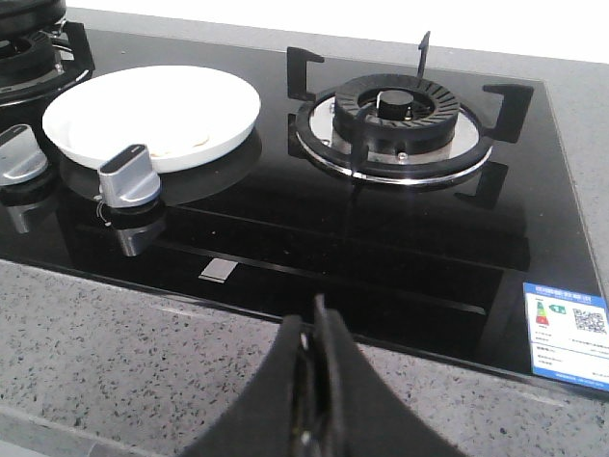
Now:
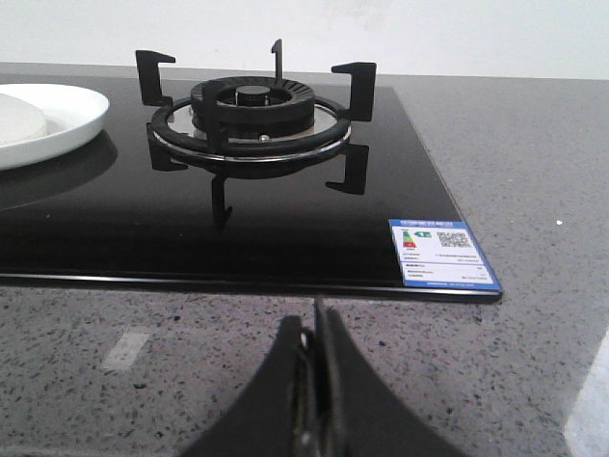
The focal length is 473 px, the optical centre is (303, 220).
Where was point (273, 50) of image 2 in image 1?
[420, 47]
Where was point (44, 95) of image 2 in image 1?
[200, 80]
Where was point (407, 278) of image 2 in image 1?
[536, 364]
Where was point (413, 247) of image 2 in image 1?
[546, 324]
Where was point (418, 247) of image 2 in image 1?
[551, 325]
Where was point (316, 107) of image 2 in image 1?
[457, 112]
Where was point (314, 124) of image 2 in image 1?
[454, 138]
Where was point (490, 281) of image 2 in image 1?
out of view
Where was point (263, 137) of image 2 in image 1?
[401, 155]
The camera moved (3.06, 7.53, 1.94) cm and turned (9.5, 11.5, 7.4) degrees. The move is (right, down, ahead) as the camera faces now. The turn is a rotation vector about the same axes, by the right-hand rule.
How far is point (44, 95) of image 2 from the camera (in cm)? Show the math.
In image 1: (200, 80)
Lens distortion: small
Without the rotation = (200, 80) rotated by (-9.5, -11.5, -7.4) degrees = (87, 176)
Shift in y = 176 - 95 = 81 px
Pixels from centre = 176 - 220 = -44 px
Depth = (focal length · move down - pixels from centre · move ahead) / shift = (473 · 7.53 - (-44) · 1.94) / 81 = (3561.69 - (-85.36)) / 81 = 3647.05 / 81 = 45.0 cm
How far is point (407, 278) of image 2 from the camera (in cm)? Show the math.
In image 1: (536, 364)
Lens distortion: small
Without the rotation = (536, 364) rotated by (-9.5, -11.5, -7.4) degrees = (458, 414)
Shift in y = 414 - 278 = 136 px
Pixels from centre = 414 - 220 = 194 px
Depth = (focal length · move down - pixels from centre · move ahead) / shift = (473 · 7.53 - 194 · 1.94) / 136 = (3561.69 - 376.36) / 136 = 3185.33 / 136 = 23.4 cm
